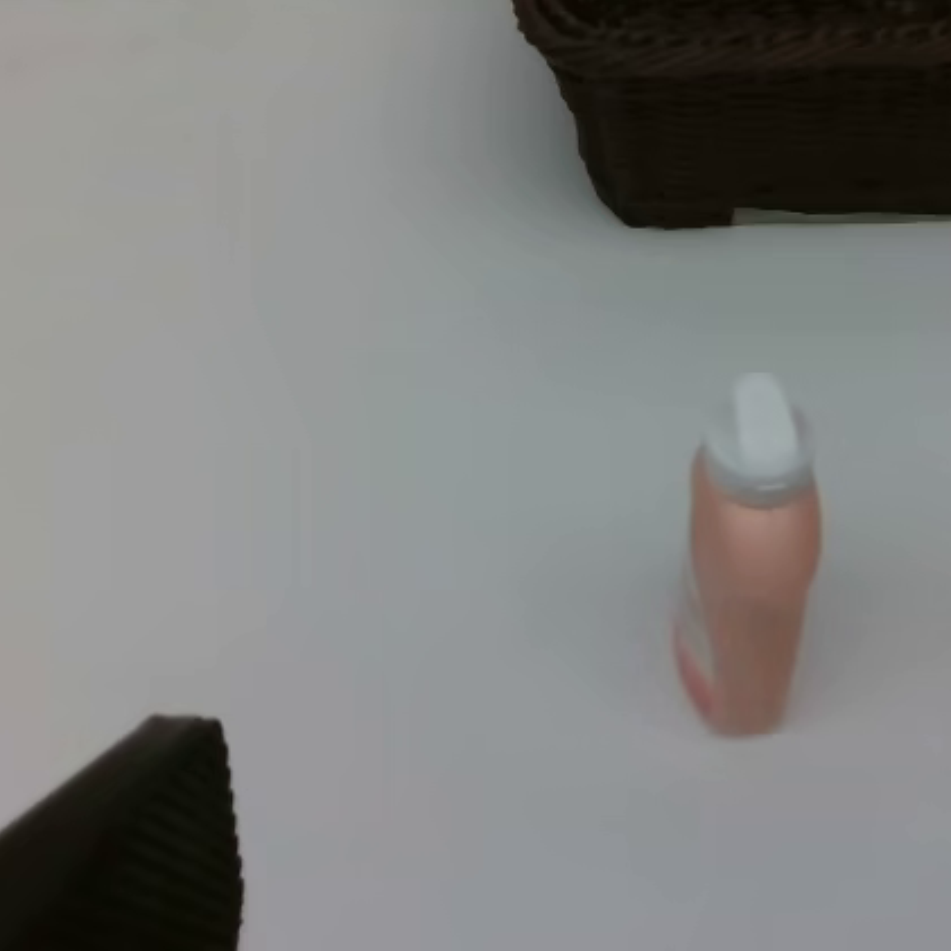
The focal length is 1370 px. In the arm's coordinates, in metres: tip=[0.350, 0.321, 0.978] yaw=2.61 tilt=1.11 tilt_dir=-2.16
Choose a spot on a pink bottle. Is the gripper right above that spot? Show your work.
Pink bottle: at (751, 568)
Going straight down, the gripper lands: below the image
Offset right in the image: about 0.043 m
Offset up in the image: about 0.134 m
Image right, in the arm's axes = (cos(yaw), sin(yaw)) = (cos(2.61), sin(2.61)) = (-0.862, 0.507)
Image up, in the arm's axes = (-sin(yaw), cos(yaw)) = (-0.507, -0.862)
Move = offset right * image right + offset up * image up = 0.043 * (-0.862, 0.507) + 0.134 * (-0.507, -0.862) = (-0.105, -0.094) m
New position = tip + move = (0.350, 0.321) + (-0.105, -0.094) = (0.245, 0.227) m
Length of the move = sqrt((-0.105)^2 + (-0.094)^2) = 0.141 m
Lined up (within 0.02 m)? 0.141 >= 0.02, so no
